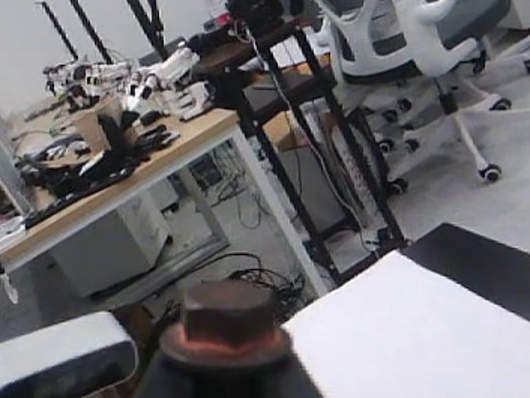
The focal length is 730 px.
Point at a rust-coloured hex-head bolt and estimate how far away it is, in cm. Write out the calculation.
Pixel: (230, 313)
Edge pixels: (183, 314), (275, 314)
Apparent size = 275 - 183 = 92 px
Real size: about 1.3 cm
Depth = focal length * real size / apparent size = 730 * 1.3 / 92 = 10.3 cm
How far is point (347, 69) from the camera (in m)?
2.64
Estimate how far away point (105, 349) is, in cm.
29.2
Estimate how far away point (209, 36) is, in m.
2.21
